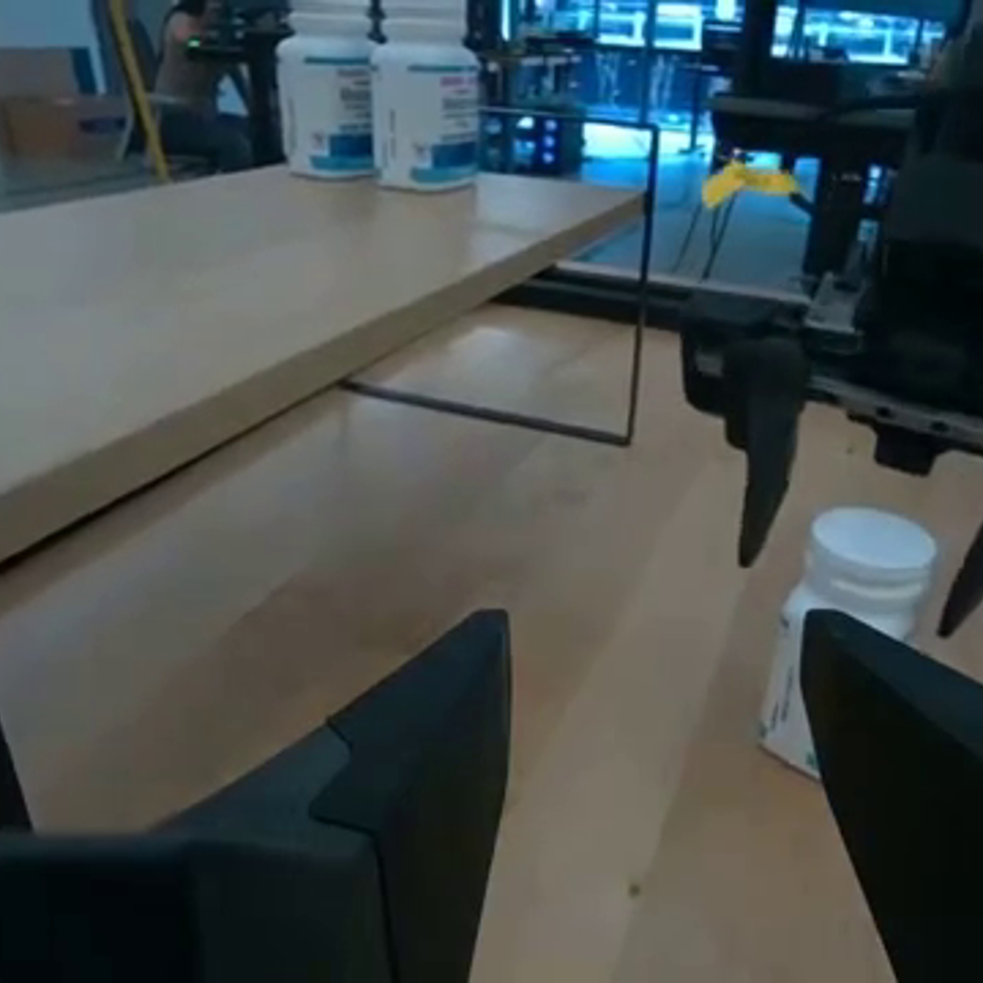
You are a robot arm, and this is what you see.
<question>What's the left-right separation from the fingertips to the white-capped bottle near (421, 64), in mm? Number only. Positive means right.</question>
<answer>-83</answer>
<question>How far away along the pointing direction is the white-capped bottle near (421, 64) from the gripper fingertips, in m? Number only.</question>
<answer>0.350</answer>
